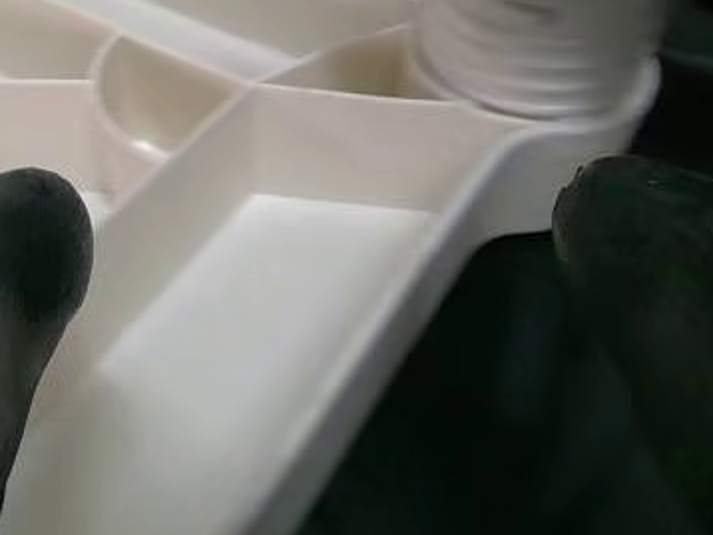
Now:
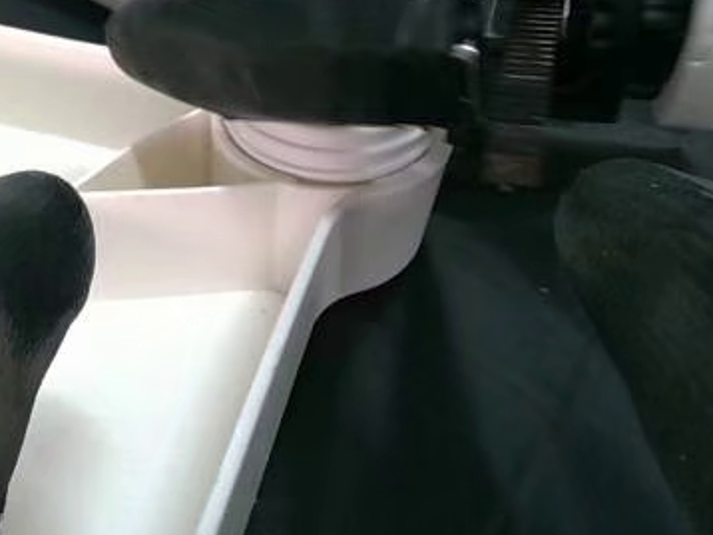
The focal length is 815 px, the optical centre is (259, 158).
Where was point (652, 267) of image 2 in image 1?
on the gripper
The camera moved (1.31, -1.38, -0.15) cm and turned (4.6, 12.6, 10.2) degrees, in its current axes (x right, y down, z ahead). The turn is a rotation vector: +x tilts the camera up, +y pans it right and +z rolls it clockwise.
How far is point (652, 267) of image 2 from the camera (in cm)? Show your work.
Match in image 1: it moves with the camera, so can't triangulate
Estimated depth ~ 8.1 cm
